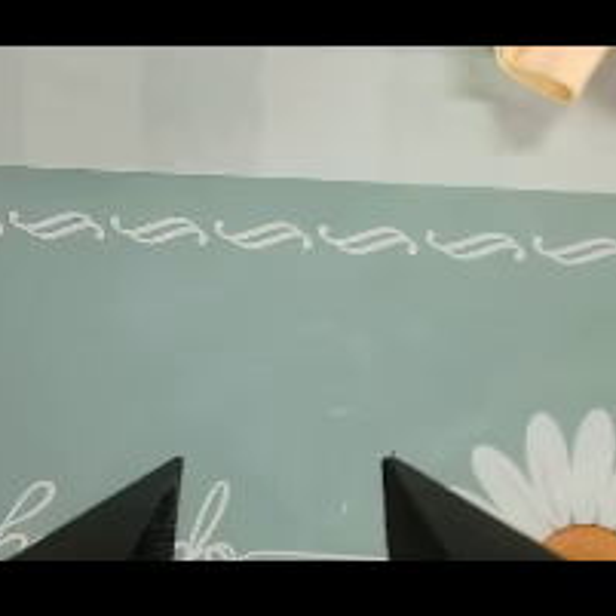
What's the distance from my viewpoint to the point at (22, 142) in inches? 9.4 inches
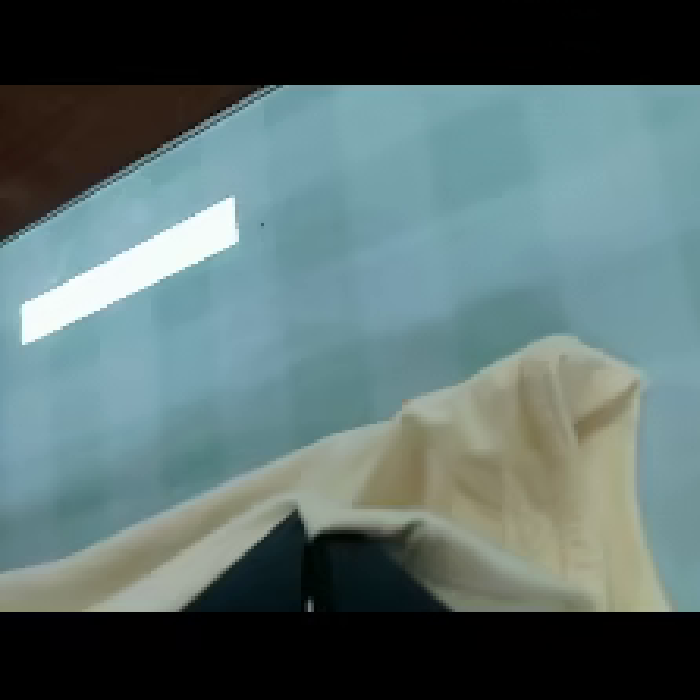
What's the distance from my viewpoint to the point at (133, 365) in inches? 13.9 inches
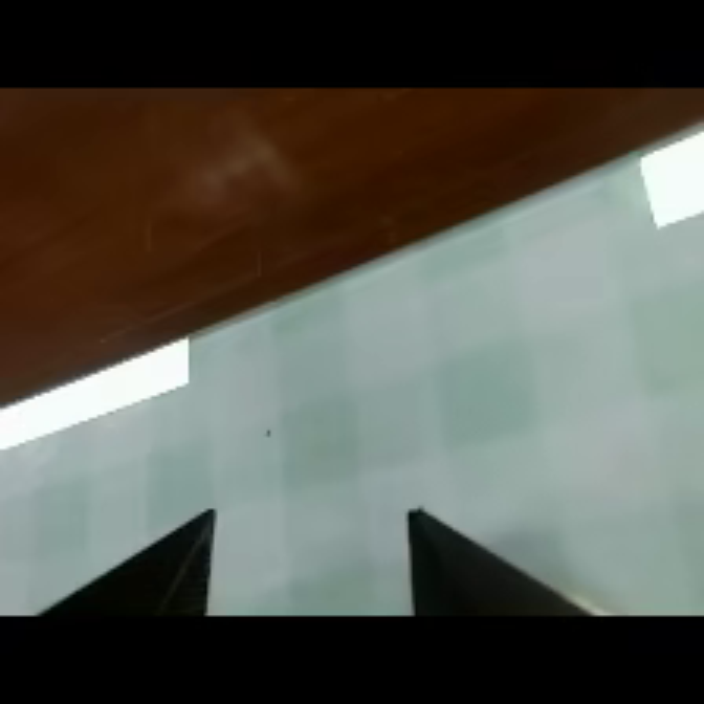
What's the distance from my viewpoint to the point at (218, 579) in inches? 12.7 inches
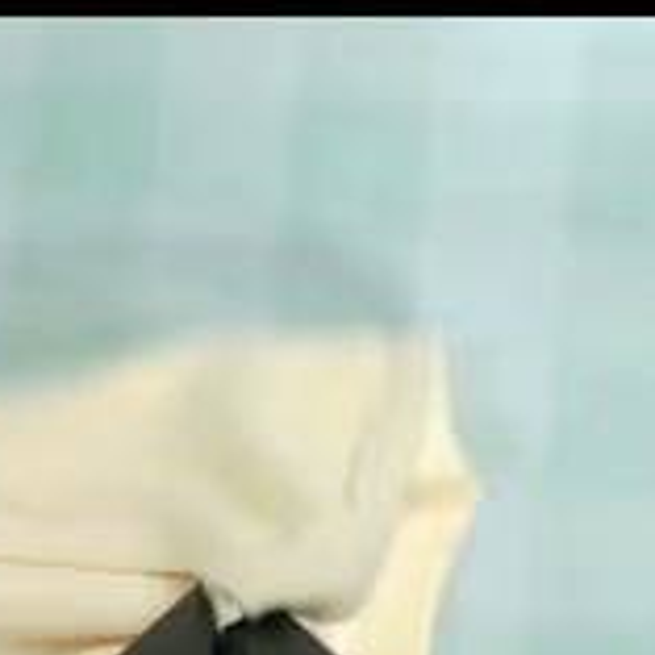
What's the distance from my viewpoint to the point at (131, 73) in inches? 11.2 inches
